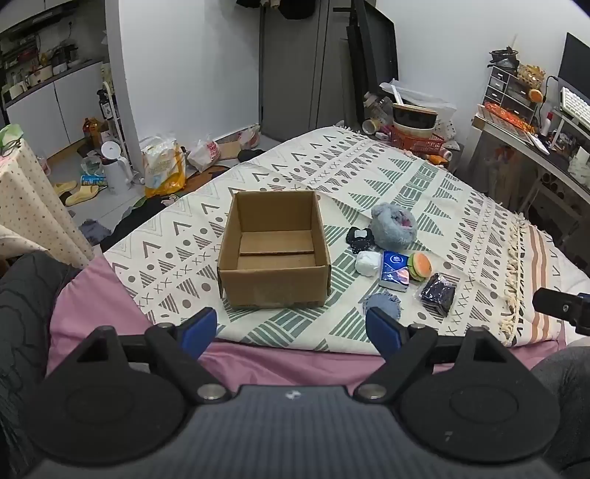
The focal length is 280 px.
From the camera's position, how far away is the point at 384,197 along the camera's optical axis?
636 millimetres

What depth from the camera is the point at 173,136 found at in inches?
47.87

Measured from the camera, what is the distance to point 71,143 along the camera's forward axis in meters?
1.665

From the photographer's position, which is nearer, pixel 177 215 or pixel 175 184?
pixel 177 215

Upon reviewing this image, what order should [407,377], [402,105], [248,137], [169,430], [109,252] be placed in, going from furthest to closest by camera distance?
[248,137] → [402,105] → [109,252] → [407,377] → [169,430]

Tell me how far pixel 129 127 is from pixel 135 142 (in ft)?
0.305

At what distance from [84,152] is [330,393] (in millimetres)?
2453

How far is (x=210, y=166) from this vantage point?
59.23 inches

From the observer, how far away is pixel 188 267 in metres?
0.477

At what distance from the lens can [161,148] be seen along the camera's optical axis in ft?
3.835

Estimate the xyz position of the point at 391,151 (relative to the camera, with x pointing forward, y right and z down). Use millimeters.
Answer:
(794, 312, -300)

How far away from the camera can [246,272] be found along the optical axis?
1.151 ft

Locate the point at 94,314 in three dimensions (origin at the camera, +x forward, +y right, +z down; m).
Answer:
(0.391, -0.359, 0.125)

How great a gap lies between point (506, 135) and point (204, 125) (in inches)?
59.66

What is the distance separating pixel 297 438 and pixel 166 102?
155.1 centimetres

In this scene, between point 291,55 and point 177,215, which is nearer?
point 177,215

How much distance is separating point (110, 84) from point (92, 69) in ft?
2.874

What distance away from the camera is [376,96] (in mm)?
891

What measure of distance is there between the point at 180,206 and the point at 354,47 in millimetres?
833

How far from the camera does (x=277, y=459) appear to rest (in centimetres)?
3.9

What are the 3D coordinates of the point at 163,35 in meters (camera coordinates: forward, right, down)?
(0.937, -0.636, -1.038)

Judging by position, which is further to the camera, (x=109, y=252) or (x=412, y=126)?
(x=412, y=126)

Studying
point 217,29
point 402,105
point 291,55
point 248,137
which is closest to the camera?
point 402,105
